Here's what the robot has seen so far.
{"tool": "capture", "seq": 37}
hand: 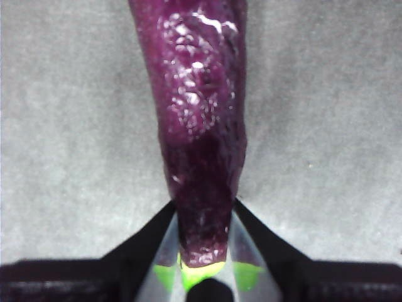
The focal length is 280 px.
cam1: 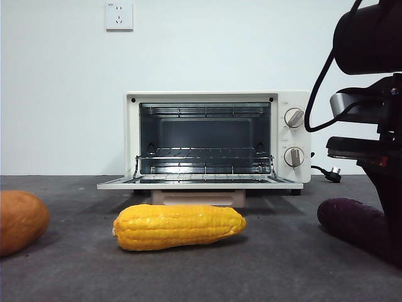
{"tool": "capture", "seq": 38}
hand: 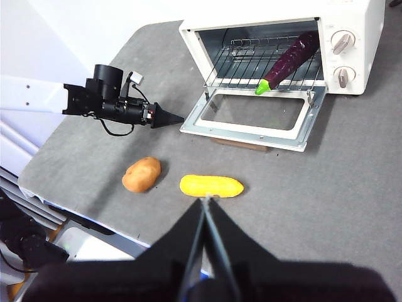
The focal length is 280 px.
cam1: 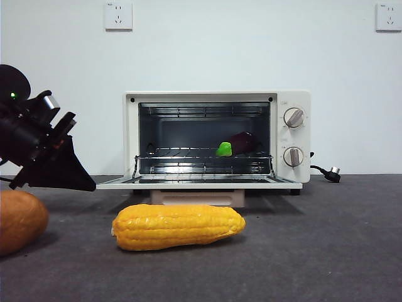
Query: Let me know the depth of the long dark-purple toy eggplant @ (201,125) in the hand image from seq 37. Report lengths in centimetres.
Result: 9.6
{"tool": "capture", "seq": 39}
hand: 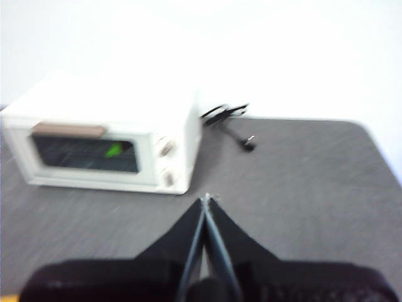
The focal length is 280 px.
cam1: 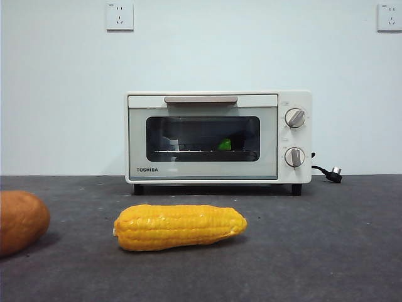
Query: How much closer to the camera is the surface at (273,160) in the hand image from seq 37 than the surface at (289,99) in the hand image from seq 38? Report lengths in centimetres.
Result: 48.9
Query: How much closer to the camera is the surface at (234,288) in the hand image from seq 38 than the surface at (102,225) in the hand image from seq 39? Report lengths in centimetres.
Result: 50.3
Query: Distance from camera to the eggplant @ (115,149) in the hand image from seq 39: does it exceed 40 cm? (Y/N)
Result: Y.
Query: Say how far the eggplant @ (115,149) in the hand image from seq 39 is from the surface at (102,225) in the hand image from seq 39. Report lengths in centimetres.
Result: 15.5
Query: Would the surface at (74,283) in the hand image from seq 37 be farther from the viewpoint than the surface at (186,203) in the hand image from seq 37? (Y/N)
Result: N.
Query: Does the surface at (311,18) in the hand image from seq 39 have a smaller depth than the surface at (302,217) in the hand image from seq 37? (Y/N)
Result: N.
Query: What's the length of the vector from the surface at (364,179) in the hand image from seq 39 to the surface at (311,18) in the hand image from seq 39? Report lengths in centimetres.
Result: 41.6
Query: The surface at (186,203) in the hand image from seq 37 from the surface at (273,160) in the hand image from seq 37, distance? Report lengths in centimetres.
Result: 5.0
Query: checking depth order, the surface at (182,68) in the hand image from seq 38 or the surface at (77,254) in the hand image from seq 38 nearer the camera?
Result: surface at (77,254) in the hand image from seq 38
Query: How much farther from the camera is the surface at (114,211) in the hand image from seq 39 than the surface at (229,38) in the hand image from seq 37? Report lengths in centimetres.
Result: 51.7
